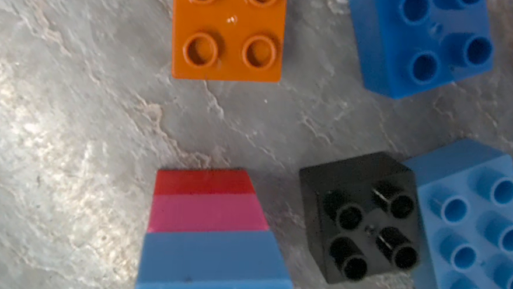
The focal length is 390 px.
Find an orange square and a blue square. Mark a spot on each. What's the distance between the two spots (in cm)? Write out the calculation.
Orange square: at (229, 17), depth ≈ 10.8 cm
Blue square: at (424, 30), depth ≈ 11.4 cm
Gap across the image ≈ 5.7 cm
Depth gap = 11.4 - 10.8 = 0.6 cm
Straight-line distance = sqrt(gap across the image^2 + depth gap^2) = sqrt(5.7^2 + 0.6^2) = 5.7 cm
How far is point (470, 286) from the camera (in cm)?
12.9
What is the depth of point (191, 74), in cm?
11.0
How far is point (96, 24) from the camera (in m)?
0.125
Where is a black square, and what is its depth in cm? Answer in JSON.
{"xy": [360, 217], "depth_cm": 11.9}
